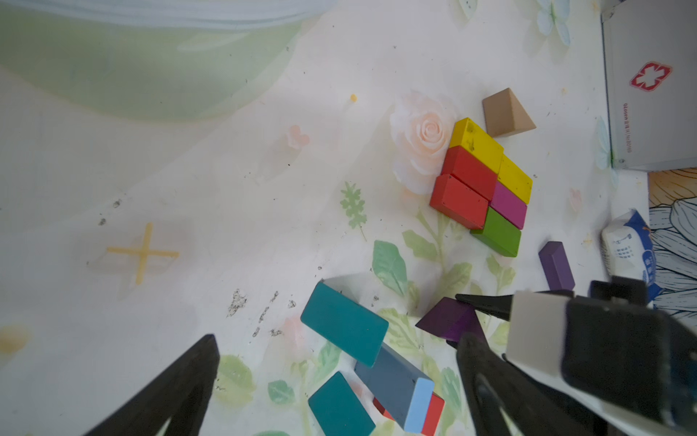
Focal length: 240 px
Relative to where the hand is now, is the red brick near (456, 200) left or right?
Right
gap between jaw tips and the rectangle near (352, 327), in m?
Roughly 0.072 m
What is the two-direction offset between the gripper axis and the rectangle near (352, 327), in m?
Right by 0.007 m, then down by 0.051 m
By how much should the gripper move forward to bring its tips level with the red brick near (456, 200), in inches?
Roughly 5.8 in
